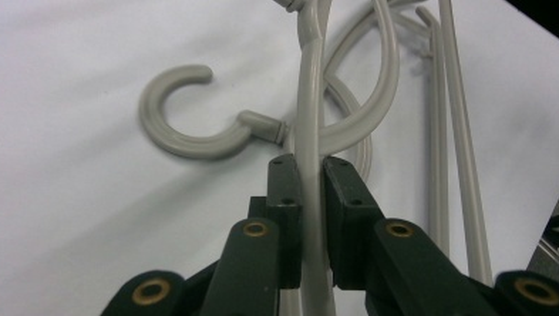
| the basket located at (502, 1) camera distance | Not in this picture. |
